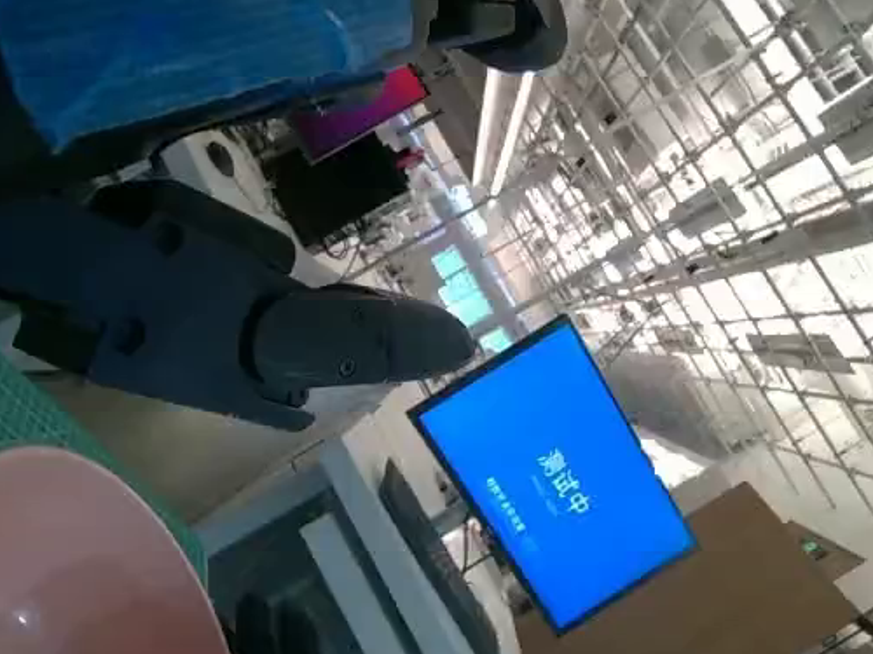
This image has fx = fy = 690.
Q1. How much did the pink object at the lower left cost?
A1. Can't tell from a photo.

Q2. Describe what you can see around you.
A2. The view is tilted, showing a bright indoor space with an open grid ceiling and long strip lights. A dark gripper finger reaches in from the left, with a smooth pink rounded object below it. A monitor with a bright blue display stands near the middle, and other screens and equipment are in the background.

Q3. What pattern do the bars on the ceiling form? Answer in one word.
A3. Grid

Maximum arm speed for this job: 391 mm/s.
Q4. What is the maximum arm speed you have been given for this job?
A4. The maximum arm speed is 391 mm/s.

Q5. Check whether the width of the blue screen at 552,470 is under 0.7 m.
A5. Yes

